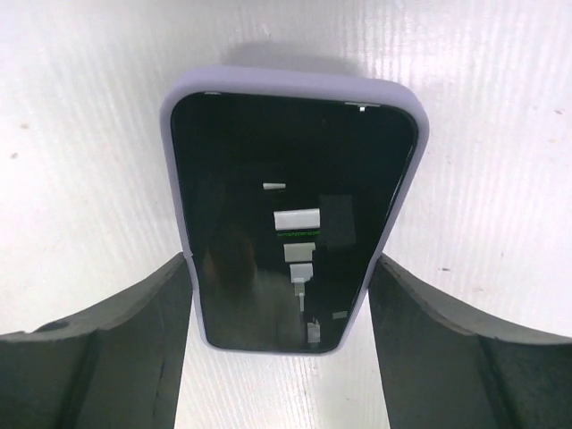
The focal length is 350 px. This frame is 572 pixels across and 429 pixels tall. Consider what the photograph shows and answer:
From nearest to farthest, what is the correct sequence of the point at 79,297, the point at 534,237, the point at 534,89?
the point at 534,89 < the point at 534,237 < the point at 79,297

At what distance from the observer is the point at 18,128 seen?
5.94 inches

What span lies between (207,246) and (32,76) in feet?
0.34

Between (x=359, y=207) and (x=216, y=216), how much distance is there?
0.156 ft

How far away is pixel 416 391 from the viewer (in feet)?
0.30

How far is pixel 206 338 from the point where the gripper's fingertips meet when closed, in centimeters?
5.9

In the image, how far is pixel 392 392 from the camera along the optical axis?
0.11 meters

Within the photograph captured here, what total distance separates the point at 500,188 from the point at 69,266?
0.714 feet

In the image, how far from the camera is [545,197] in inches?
6.13

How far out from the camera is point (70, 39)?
5.27 inches

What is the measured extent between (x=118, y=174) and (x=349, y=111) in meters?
0.12

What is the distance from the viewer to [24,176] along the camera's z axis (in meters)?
0.16

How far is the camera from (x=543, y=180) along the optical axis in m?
0.15

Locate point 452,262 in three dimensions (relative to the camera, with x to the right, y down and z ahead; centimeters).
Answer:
(8.3, 2.1, 17.3)

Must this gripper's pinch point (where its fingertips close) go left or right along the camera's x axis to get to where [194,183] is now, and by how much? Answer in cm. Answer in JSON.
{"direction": "left", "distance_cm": 2.7}

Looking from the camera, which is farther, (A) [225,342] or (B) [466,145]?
(A) [225,342]

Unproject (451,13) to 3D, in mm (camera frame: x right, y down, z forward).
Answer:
(60, -74, 125)

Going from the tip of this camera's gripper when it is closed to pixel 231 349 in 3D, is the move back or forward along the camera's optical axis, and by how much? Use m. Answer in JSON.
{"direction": "forward", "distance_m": 0.025}

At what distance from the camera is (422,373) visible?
0.09 metres

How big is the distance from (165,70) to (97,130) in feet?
0.14

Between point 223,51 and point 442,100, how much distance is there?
0.291ft

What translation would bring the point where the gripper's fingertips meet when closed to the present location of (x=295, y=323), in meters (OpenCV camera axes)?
(0.005, 0.030, 0.009)

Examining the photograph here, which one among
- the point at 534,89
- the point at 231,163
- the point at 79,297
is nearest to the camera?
the point at 231,163

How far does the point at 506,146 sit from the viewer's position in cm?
14.6

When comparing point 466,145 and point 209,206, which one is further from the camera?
point 466,145

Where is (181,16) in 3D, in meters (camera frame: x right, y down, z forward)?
(-0.039, -0.076, 0.129)

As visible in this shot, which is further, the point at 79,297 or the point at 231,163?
the point at 79,297
